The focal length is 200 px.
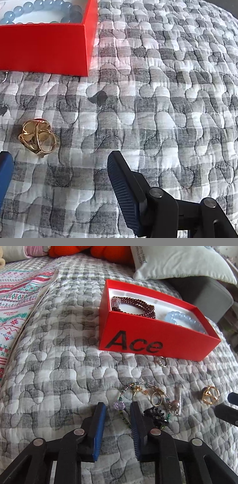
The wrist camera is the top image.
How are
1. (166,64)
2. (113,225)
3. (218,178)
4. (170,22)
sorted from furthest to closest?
(170,22) → (166,64) → (218,178) → (113,225)

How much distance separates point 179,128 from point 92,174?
3.12 inches

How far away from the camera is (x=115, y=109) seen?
0.159 metres

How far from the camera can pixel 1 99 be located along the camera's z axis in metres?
0.151

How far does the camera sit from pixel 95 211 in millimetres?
121

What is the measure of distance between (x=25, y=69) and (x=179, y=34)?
7.13 inches

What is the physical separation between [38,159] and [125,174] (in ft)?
0.237

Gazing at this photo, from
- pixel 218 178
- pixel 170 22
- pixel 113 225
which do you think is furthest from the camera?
pixel 170 22

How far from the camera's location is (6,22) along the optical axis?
0.462 ft

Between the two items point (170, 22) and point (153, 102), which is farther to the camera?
point (170, 22)

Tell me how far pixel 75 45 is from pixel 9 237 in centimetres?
15.2

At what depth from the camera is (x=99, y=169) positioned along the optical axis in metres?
0.136

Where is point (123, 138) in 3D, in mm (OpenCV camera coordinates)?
(4, 15, 148)

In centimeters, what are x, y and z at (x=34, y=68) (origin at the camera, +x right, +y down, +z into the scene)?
(-7.7, -4.7, 16.2)

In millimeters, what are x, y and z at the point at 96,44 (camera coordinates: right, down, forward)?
(-22, -78, 193)

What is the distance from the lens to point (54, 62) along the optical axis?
0.155m

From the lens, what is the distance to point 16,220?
0.109 m

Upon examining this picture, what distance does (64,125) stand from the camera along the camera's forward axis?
148 mm

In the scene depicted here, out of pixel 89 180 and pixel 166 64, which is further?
pixel 166 64

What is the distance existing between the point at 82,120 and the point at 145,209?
0.094 metres

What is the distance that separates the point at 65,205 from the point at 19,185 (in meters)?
0.037

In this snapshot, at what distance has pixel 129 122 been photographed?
15.6cm
